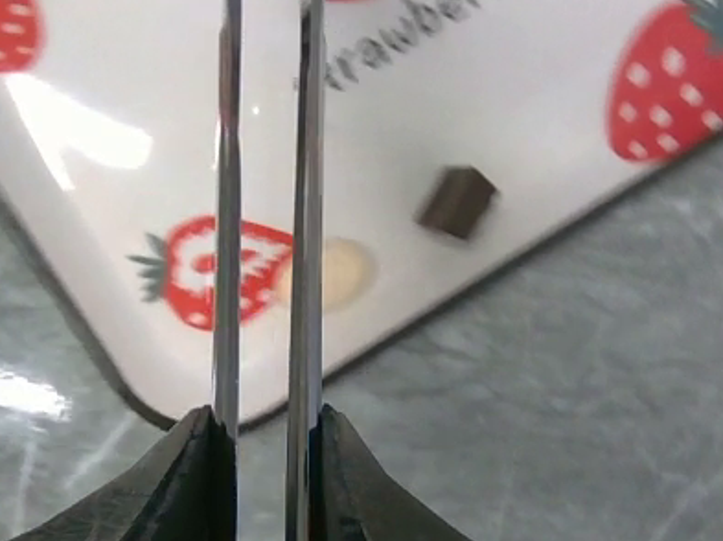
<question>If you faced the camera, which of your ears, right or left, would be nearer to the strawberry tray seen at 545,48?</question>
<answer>left</answer>
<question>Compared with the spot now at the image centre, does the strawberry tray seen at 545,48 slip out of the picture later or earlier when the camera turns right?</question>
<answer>later</answer>
